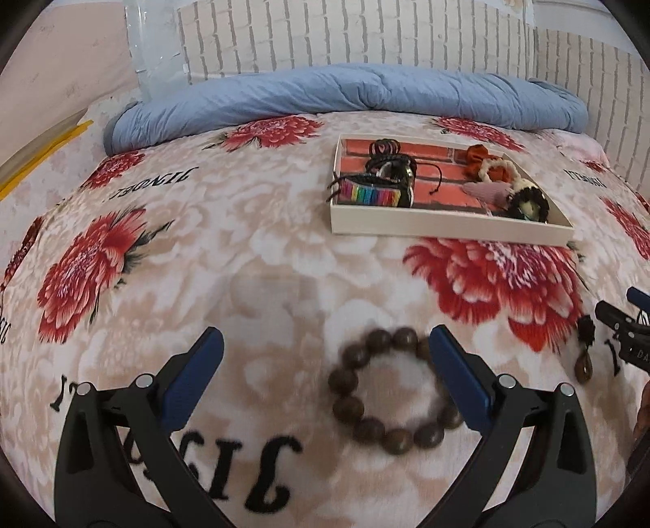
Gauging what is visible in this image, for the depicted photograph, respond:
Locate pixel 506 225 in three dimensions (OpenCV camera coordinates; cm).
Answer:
(19.8, -3.6, 21.9)

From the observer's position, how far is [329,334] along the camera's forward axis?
0.590 ft

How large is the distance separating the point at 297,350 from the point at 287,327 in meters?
0.021

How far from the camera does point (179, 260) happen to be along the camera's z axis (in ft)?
0.791

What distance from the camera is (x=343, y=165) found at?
0.375m

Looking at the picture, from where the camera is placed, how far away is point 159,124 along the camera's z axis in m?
0.603

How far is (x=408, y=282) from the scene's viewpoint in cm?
20.9

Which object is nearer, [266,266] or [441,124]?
[266,266]

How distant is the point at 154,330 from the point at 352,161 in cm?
35.7

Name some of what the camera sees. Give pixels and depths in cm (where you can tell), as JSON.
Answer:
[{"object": "brown wooden bead bracelet", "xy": [396, 388]}, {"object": "white tray", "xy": [447, 234], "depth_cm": 24.0}]

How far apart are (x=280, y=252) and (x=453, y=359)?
0.185 metres

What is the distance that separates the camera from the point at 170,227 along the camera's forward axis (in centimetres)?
28.6

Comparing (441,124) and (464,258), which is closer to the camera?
(464,258)

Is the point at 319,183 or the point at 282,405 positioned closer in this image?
the point at 282,405

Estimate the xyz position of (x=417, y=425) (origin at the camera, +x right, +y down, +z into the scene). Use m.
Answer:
(0.059, 0.107, 0.127)

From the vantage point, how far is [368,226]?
0.245 meters

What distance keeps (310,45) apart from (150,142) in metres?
0.764

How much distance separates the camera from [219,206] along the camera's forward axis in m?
0.311
